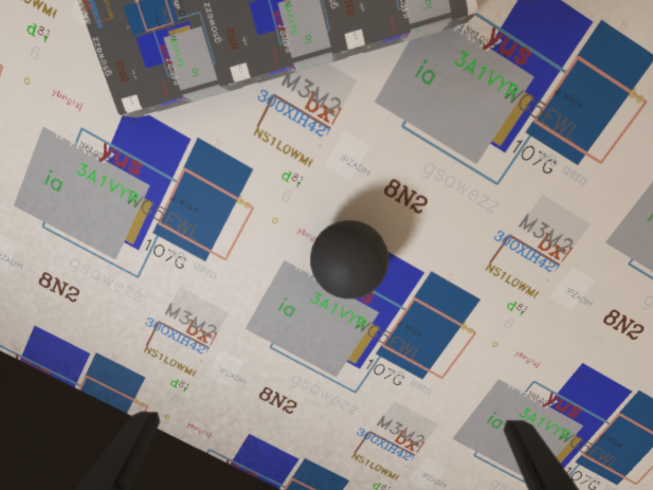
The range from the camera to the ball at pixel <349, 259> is 22.6cm.
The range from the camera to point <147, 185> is 26.9cm.
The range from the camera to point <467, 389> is 29.8cm.
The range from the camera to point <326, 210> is 26.9cm.
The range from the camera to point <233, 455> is 32.0cm.
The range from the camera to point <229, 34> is 22.3cm.
